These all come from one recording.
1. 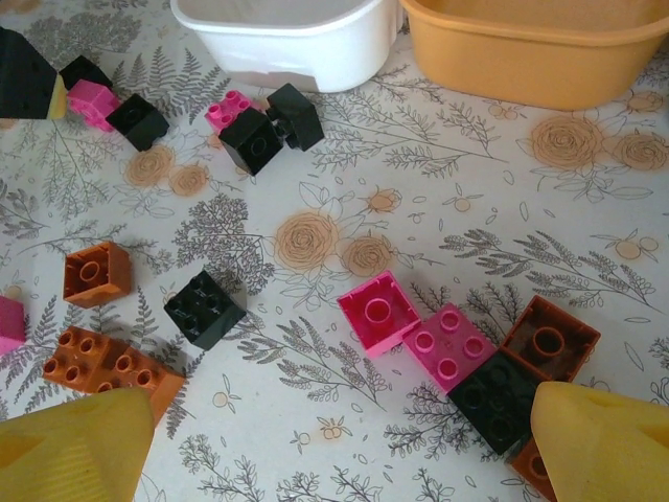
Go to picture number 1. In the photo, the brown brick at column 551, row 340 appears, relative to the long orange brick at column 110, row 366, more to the right.
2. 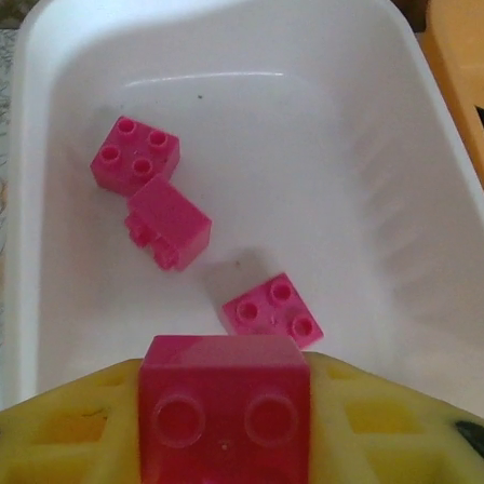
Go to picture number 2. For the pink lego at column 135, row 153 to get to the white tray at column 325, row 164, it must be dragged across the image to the right.
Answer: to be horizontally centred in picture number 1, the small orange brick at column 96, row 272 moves right.
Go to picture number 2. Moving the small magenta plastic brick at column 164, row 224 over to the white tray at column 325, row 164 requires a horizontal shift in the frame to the right.
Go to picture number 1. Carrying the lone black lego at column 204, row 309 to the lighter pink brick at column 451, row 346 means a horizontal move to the right in the frame.
